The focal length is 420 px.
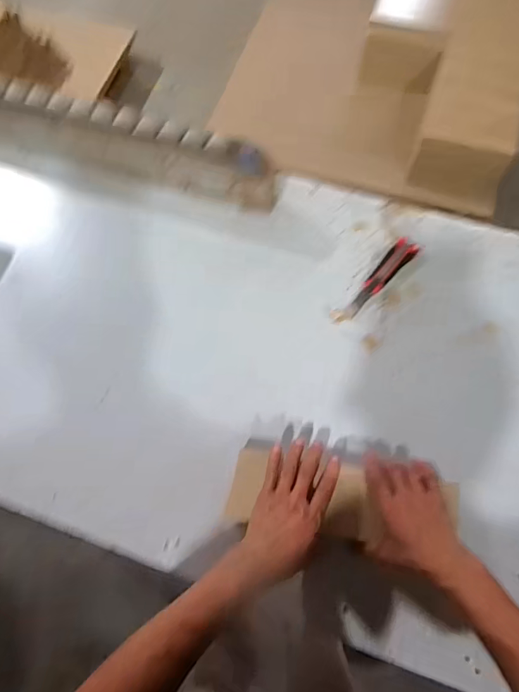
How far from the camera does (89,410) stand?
0.684 meters

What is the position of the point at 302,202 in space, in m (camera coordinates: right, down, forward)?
(0.079, -0.264, 0.768)

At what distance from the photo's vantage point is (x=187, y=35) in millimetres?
2145

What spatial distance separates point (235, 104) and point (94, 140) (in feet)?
5.894

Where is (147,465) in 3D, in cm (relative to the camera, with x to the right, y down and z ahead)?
(-19.0, 20.3, 70.9)

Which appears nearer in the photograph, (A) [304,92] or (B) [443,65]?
(B) [443,65]

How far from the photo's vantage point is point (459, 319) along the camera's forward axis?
2.340ft

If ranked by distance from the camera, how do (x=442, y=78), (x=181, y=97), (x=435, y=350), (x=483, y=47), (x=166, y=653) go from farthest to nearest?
(x=181, y=97) > (x=483, y=47) > (x=442, y=78) > (x=435, y=350) > (x=166, y=653)

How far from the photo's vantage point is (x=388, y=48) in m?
1.771

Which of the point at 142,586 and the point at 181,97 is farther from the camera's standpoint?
the point at 181,97

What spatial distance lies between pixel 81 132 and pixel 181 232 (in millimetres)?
239

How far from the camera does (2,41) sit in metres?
1.595

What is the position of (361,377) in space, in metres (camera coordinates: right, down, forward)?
(0.170, 0.054, 0.699)

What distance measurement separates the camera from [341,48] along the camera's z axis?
7.137ft

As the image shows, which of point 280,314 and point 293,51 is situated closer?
point 280,314

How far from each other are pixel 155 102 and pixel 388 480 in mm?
2245

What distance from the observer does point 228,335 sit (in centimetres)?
76.6

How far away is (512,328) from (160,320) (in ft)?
1.966

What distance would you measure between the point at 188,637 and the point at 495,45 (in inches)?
96.17

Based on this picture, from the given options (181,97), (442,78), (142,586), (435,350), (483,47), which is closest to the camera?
(435,350)

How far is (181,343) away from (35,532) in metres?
0.965

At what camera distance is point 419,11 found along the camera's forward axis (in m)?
1.881

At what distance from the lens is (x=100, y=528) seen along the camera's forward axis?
0.642m
